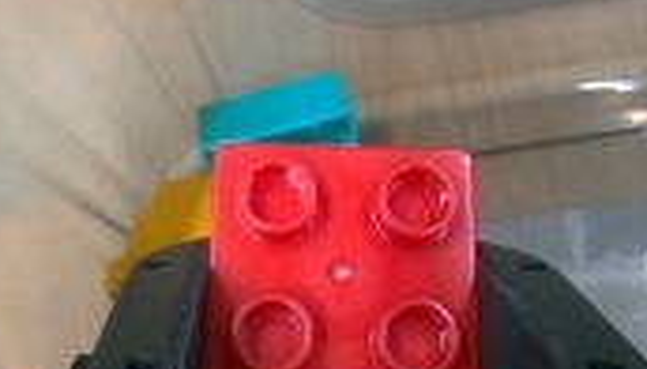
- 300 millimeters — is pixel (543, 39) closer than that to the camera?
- Yes
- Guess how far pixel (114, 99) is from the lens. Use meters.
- The depth is 0.208 meters.
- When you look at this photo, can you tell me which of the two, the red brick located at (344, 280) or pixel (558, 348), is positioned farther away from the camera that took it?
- The red brick located at (344, 280) sits farther back.
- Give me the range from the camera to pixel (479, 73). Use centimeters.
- Maybe 21.0 centimeters.
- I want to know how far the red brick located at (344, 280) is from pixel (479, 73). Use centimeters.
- Close to 12.2 centimeters.
